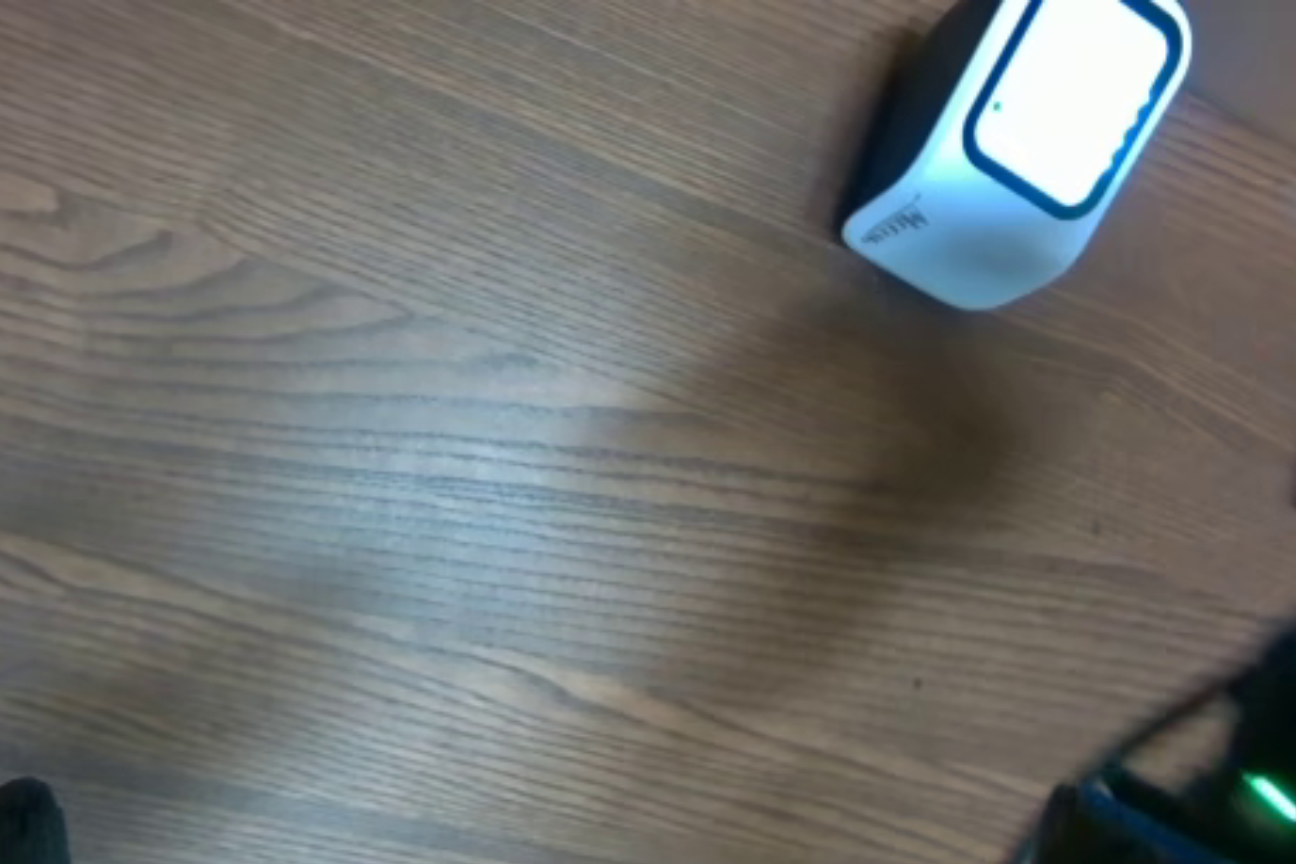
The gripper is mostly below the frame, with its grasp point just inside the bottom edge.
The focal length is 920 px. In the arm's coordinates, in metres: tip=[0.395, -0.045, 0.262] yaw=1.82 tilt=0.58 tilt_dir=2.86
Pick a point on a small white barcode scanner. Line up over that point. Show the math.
Small white barcode scanner: pixel (1032, 88)
Going straight down, the gripper lands at: (318, 619)
Error right in the image: about 0.268 m
Error up in the image: about 0.213 m
Image right, in the arm's axes = (cos(yaw), sin(yaw)) = (cos(1.82), sin(1.82)) = (-0.247, 0.969)
Image up, in the arm's axes = (-sin(yaw), cos(yaw)) = (-0.969, -0.247)
Move = error right * image right + error up * image up = 0.268 * (-0.247, 0.969) + 0.213 * (-0.969, -0.247) = (-0.273, 0.207) m
New position = tip + move = (0.395, -0.045) + (-0.273, 0.207) = (0.122, 0.162) m
Distance to move = sqrt((-0.273)^2 + 0.207^2) = 0.343 m
Lined up to begin with (within 0.02 m)? 0.343 >= 0.02, so no
